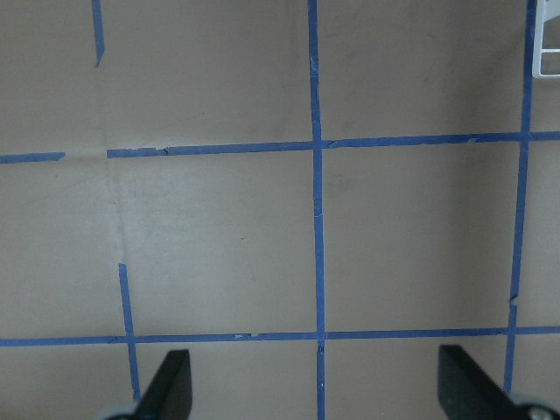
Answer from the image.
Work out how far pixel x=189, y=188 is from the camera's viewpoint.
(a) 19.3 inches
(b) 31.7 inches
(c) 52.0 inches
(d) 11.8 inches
(a)
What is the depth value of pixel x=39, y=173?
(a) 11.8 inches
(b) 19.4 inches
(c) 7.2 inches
(b)
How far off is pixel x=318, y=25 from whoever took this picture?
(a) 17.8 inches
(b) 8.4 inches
(a)
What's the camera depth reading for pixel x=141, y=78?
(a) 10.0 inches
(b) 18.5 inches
(b)
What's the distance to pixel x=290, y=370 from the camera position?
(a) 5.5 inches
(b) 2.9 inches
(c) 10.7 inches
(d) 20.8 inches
(d)
